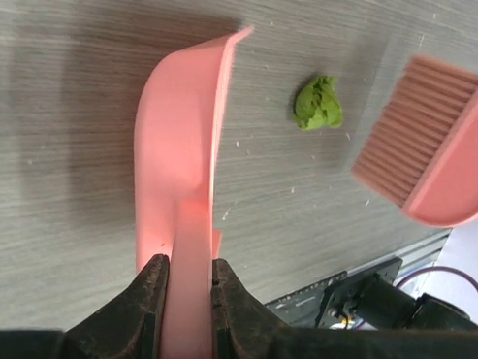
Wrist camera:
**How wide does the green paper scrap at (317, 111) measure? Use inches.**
Approx. 1.3 inches

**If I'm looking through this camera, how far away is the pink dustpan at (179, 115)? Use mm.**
Approx. 154 millimeters

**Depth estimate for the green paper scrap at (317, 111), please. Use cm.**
Approx. 30.1 centimeters

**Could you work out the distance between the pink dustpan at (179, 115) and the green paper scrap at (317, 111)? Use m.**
Approx. 0.179 meters

